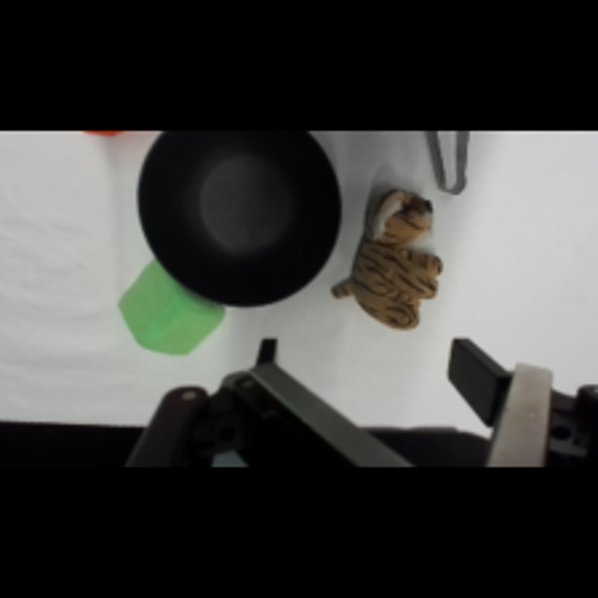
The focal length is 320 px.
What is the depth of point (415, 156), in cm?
33.5
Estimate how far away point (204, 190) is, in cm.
33.3
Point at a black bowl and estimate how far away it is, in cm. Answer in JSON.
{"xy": [241, 214], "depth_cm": 34.5}
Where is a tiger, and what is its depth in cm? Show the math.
Pixel: (391, 273)
Endpoints: (371, 317), (428, 202)
Size in pixels = sqrt((428 - 371)^2 + (317 - 202)^2) = 128 px
Actual size: about 12.6 cm
Depth = focal length * actual size / size in pixels = 320 * 12.6 / 128 = 31.5 cm
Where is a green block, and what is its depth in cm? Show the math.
Pixel: (166, 311)
Endpoints: (129, 289), (201, 340)
Size in pixels = sqrt((201 - 129)^2 + (340 - 289)^2) = 88 px
Actual size: about 9.8 cm
Depth = focal length * actual size / size in pixels = 320 * 9.8 / 88 = 35.6 cm
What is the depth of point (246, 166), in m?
0.328
